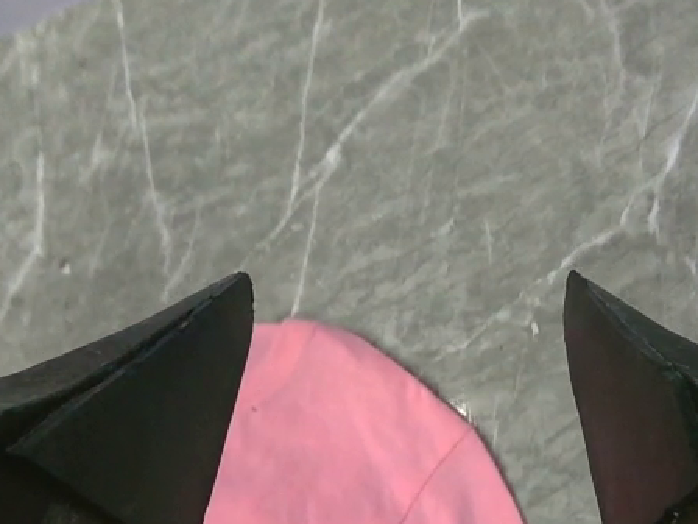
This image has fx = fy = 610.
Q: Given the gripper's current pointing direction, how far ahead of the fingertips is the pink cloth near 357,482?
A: 1.8cm
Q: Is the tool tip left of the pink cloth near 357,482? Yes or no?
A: No
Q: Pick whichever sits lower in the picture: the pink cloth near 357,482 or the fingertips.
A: The pink cloth near 357,482
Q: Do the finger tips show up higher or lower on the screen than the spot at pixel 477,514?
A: Higher
